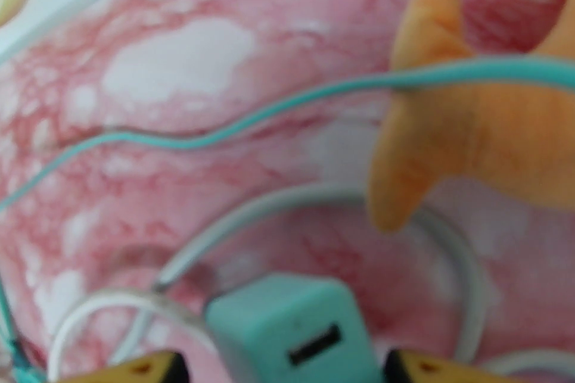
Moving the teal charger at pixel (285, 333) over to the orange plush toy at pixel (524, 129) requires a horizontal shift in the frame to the right.
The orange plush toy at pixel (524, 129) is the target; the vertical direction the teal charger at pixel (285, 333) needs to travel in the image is up.
